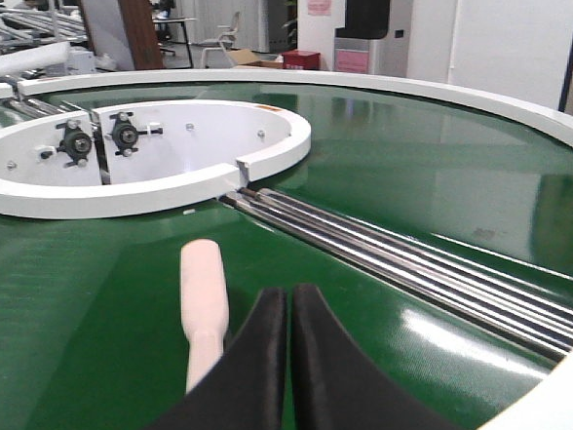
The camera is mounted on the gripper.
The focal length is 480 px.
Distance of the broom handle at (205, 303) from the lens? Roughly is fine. It's about 15 inches away.
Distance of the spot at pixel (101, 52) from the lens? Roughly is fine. It's about 88 inches away.
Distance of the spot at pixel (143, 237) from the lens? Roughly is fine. It's about 24 inches away.
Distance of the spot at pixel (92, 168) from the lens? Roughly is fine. It's about 44 inches away.
